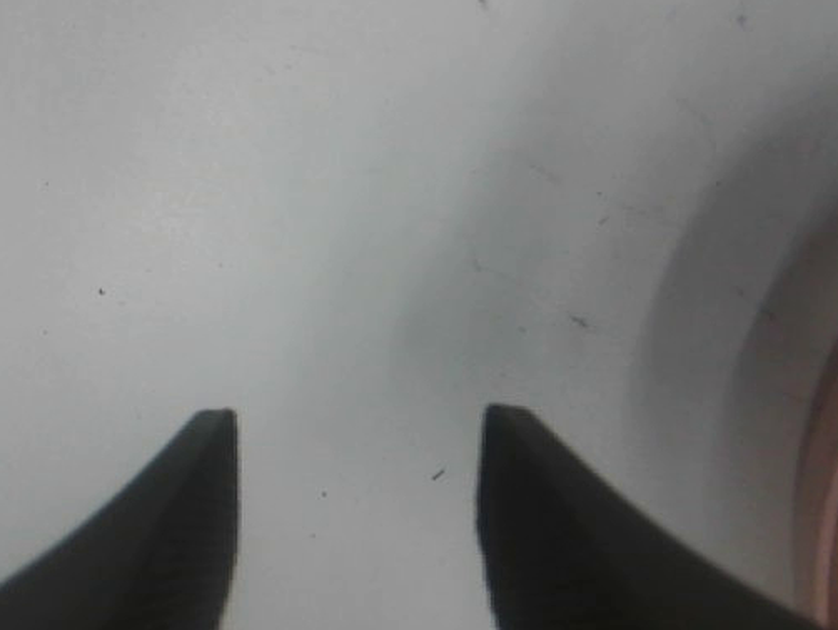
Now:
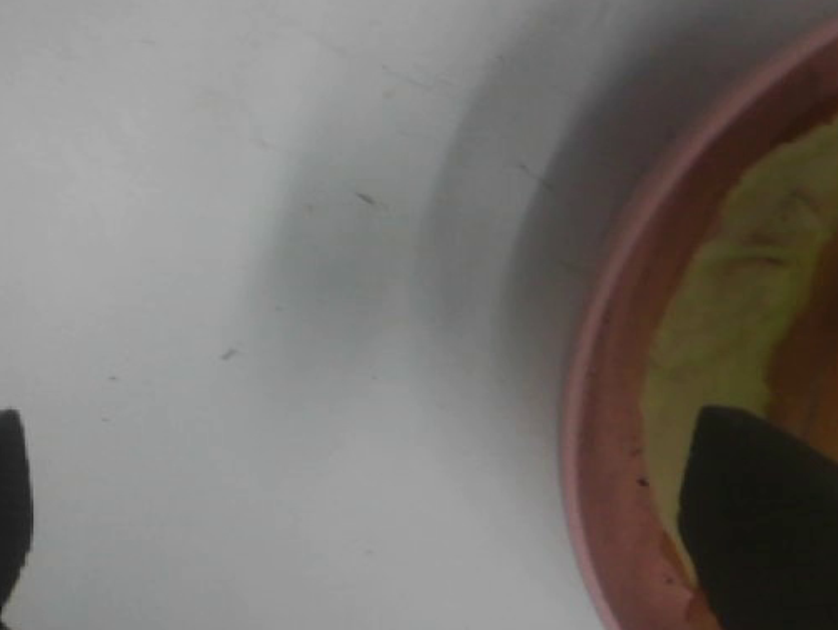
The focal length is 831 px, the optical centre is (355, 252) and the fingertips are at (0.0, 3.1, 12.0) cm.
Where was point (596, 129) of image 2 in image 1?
[817, 257]
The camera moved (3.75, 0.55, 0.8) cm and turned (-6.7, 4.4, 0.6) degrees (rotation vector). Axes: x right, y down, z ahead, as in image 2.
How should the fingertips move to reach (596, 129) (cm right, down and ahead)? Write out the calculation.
Match in image 1: (817, 257)
Lens distortion: small
Without the rotation = (817, 257) rotated by (6.7, -4.4, -0.6) degrees = (739, 157)
Parallax in x = 739 − 596 = 143 px
Pixels from centre = 739 − 355 = 384 px
Depth = (focal length × move right − pixels from centre × move ahead) ÷ parallax = (831 × 3.75 − 384 × 0.8) ÷ 143 = (3116.25 − 307.2) ÷ 143 = 2809.05 ÷ 143 = 19.6 cm
Right of the camera = (x − centre x) × depth ÷ focal length = (596 − 355) × 19.6 ÷ 831 = 5.7 cm
Down from the camera = (y − centre y) × depth ÷ focal length = (129 − 252) × 19.6 ÷ 831 = -2.9 cm
From the fingertips = (right, down, depth) − fingertips = (5.7, -2.9, 19.6) − (0.0, 3.1, 12.0) = (5.7, -6.0, 7.6) cm
Between the fingers? no
